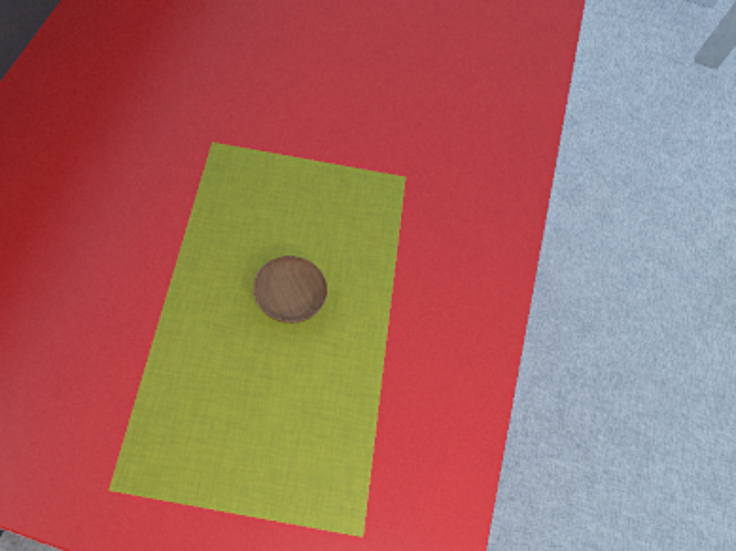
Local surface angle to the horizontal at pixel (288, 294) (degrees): 0
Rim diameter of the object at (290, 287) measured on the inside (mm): 95
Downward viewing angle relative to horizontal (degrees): 60
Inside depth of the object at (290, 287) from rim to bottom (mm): 22
